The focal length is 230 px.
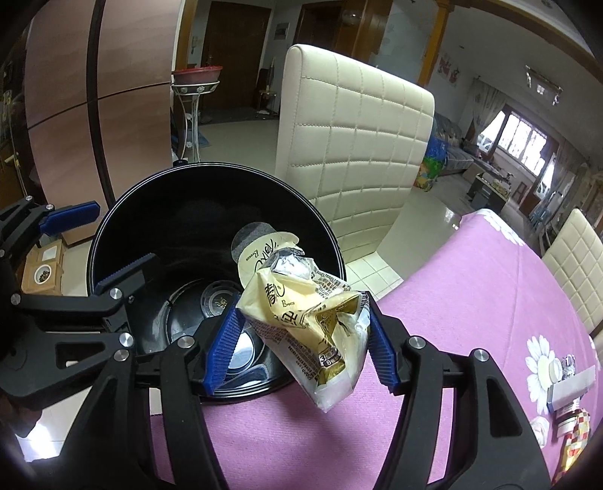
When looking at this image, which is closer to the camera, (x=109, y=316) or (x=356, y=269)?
(x=109, y=316)

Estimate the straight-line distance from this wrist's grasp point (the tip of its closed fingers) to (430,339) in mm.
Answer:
133

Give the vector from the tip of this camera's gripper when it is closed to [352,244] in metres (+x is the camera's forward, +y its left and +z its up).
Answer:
(0.449, -0.128, 0.036)

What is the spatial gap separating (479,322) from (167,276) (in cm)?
43.3

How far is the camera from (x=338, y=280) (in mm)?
112

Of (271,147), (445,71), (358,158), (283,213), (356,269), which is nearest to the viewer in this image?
(283,213)

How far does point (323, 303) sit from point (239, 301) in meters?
0.040

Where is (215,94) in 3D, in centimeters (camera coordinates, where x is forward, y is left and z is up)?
(298.7, 138.1, 238.6)

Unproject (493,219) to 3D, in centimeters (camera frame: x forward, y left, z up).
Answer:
(42.3, -46.7, 5.8)

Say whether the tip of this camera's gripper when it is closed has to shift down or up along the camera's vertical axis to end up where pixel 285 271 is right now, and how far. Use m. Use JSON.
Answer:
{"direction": "up", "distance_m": 0.024}

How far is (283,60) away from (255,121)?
1.086m

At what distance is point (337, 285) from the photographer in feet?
0.354

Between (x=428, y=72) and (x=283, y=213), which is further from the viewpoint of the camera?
(x=428, y=72)

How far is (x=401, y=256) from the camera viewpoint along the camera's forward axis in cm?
148.6

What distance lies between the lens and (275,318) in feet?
0.307

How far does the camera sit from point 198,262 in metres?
0.318

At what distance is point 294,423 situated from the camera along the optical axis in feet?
0.370

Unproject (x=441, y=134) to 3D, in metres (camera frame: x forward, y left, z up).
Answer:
(3.214, -2.441, 1.910)

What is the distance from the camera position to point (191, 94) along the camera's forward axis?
1.077 metres

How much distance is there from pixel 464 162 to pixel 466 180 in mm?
450

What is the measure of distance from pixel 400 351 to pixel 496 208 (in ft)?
11.194

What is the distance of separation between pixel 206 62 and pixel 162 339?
3.874 m

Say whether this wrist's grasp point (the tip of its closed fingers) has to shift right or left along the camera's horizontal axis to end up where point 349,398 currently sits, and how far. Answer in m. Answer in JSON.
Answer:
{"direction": "right", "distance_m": 0.031}

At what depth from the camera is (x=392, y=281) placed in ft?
2.037

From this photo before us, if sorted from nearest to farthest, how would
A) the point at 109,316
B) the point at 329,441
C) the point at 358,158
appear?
the point at 109,316, the point at 329,441, the point at 358,158

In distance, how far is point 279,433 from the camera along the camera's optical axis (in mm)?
106

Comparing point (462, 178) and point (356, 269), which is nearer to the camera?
point (356, 269)
